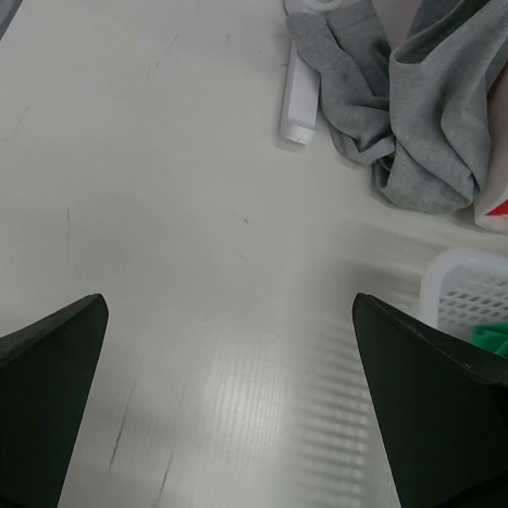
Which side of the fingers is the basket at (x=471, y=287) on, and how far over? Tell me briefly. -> Estimate: 7 inches to the right.
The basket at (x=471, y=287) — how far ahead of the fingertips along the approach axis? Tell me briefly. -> 4 inches more.
